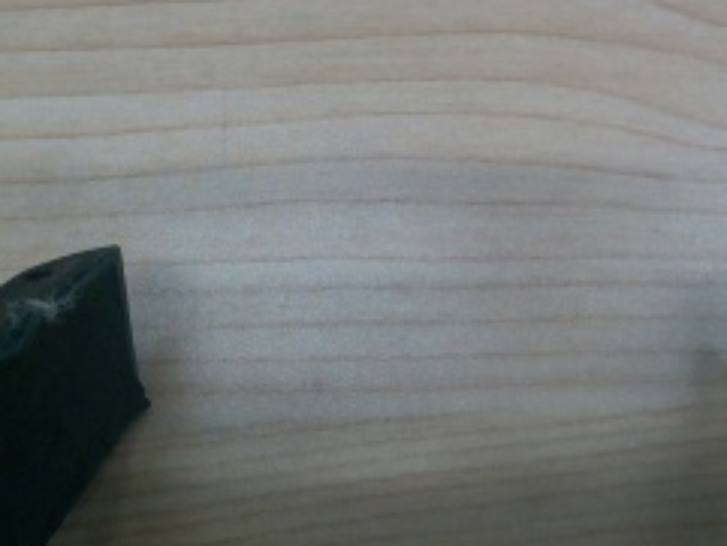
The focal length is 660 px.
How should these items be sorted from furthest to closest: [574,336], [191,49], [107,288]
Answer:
[191,49]
[574,336]
[107,288]

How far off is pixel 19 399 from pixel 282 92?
0.073 meters

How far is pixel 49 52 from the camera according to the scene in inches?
4.92

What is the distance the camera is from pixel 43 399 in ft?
0.229

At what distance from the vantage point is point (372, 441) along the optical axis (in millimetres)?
97

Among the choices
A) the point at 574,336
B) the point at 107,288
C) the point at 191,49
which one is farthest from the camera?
the point at 191,49

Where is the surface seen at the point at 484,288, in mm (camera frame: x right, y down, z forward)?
(19, 2, 105)

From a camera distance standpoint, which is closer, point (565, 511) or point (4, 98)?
point (565, 511)

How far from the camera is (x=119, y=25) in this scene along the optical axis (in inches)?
5.01

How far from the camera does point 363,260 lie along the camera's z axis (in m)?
0.107

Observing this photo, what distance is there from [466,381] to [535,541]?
0.079 feet

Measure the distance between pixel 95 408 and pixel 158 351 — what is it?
2.5 cm

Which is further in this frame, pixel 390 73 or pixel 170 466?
pixel 390 73

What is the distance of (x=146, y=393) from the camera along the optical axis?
10.1cm

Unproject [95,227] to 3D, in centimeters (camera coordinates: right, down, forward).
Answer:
(-4.5, -0.8, 11.1)

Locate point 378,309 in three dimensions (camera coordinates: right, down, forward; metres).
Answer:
(0.003, 0.006, 0.104)

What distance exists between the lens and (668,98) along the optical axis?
0.385ft

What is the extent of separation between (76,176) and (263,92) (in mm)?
36

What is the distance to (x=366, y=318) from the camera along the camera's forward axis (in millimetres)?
104

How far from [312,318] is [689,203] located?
0.067 meters

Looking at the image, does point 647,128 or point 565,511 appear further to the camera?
point 647,128

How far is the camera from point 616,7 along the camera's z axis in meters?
0.126
